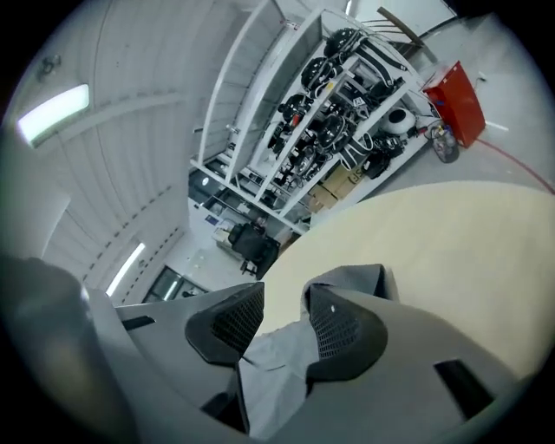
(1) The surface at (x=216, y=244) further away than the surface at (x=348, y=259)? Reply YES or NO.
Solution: YES
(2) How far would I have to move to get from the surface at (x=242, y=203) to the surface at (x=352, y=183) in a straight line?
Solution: 542.9 cm
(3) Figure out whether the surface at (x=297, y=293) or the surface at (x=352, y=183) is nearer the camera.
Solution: The surface at (x=297, y=293)
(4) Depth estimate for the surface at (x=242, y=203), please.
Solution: 598.9 cm
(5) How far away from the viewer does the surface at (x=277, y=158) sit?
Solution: 113.0 cm
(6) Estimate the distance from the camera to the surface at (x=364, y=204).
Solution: 25.2 cm
